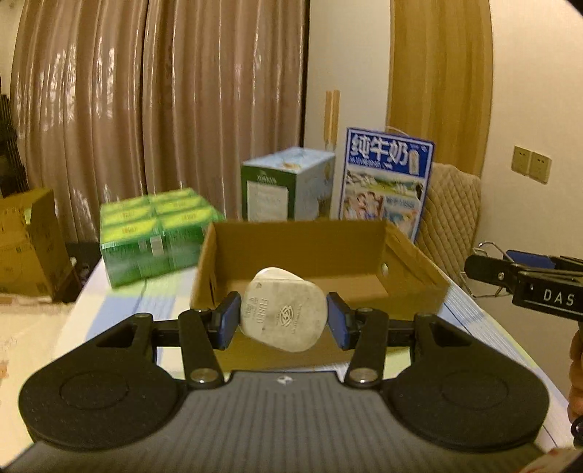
[request] Find the distance between the spot at pixel (288,234) and the camera.
A) 0.477 metres
B) 0.219 metres
[reply] A) 0.477 metres
[request] Find the distance between the spot at pixel (123,63) and the camera.
A) 0.694 metres
B) 0.458 metres
C) 1.052 metres
[reply] C) 1.052 metres
[request] Find the distance between the spot at pixel (351,341) and the camera.
A) 0.054 metres
B) 0.100 metres
[reply] B) 0.100 metres
[request] Find the distance between the spot at pixel (205,149) and the camera.
A) 5.753 metres
B) 11.714 metres
C) 1.387 metres
D) 2.825 metres
[reply] C) 1.387 metres
[request] Find the distance between the spot at pixel (440,387) and the camera.
A) 0.094 metres
B) 0.049 metres
[reply] B) 0.049 metres
[request] Find the distance between the spot at pixel (359,364) and the camera.
A) 0.041 metres
B) 0.065 metres
[reply] B) 0.065 metres
[request] How far away does the spot at pixel (401,90) sit from the point where this was shot?
A) 1.121 metres
B) 0.645 metres
[reply] B) 0.645 metres
